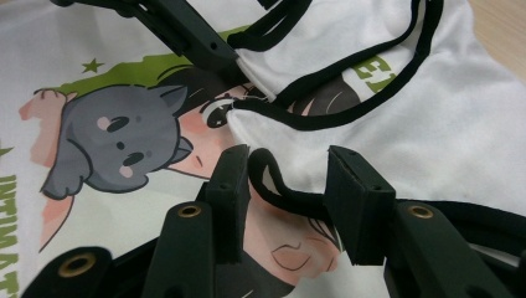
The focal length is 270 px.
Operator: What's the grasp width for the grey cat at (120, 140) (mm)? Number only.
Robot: 62
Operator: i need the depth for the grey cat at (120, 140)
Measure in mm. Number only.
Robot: 140
